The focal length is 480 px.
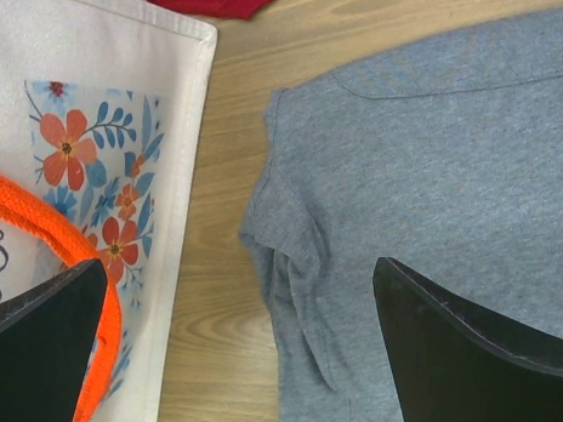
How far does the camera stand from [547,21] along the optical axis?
260 millimetres

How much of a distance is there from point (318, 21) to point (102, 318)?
0.766 feet

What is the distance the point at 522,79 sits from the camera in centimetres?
26.4

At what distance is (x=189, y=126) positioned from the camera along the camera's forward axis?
341 millimetres

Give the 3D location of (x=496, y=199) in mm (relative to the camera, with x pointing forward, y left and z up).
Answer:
(270, -119, 6)

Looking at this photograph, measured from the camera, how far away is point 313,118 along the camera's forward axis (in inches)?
11.88

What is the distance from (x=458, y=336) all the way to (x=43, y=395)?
8.9 cm

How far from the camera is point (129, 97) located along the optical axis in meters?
0.272

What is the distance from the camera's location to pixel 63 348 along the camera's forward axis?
115 millimetres

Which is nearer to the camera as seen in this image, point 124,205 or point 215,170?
point 124,205

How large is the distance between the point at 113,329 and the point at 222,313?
0.118 metres

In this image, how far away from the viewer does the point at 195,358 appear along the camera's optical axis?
370mm

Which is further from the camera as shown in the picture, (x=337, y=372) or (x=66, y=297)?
(x=337, y=372)

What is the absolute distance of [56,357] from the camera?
0.111 meters

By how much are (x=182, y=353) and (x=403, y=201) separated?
0.688ft

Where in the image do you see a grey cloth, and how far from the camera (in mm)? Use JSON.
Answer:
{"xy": [447, 181], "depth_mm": 279}

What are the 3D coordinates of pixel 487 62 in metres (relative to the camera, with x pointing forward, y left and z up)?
(0.271, -0.115, 0.083)

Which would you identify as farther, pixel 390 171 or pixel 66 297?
pixel 390 171
